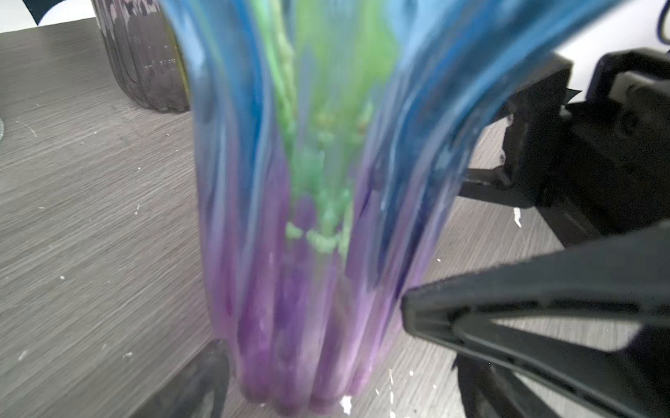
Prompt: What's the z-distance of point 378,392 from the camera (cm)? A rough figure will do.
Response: approx. 17 cm

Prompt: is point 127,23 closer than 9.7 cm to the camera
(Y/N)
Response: N

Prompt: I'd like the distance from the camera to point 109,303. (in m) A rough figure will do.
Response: approx. 0.18 m

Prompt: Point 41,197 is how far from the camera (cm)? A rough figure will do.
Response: approx. 21 cm

